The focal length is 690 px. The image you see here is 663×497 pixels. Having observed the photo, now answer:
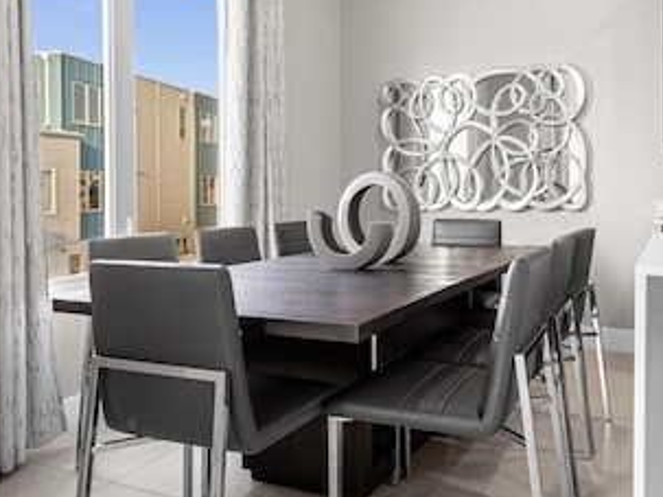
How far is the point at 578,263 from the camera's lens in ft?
9.08

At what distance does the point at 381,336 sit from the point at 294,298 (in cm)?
36

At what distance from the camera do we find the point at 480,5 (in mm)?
4935

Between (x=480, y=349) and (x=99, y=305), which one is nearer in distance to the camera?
(x=99, y=305)

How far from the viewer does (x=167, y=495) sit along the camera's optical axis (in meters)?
2.42

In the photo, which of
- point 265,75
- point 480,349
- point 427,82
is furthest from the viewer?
point 427,82

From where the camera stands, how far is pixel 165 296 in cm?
156

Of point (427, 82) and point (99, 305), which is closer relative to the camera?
point (99, 305)

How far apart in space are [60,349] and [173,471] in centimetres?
91

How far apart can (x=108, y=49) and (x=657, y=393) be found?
295 cm

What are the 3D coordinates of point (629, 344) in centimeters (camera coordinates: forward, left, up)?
(456, -194, -62)

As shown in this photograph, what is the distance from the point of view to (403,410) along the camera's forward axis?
1.77 metres

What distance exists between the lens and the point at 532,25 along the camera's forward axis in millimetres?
4750

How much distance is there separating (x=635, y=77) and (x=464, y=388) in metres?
3.35

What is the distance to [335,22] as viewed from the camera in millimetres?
5427

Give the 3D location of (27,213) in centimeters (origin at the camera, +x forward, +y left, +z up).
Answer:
(273, 121, 14)

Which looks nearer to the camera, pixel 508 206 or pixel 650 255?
pixel 650 255

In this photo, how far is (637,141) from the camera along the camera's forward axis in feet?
14.6

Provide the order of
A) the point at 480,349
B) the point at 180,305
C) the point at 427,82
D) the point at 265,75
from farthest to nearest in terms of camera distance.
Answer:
the point at 427,82 > the point at 265,75 > the point at 480,349 > the point at 180,305

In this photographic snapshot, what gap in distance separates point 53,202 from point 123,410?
5.94 feet

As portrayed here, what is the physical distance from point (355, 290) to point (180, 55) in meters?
2.57

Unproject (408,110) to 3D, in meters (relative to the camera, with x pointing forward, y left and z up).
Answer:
(5.19, -0.57, 1.04)

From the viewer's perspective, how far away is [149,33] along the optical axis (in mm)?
3753
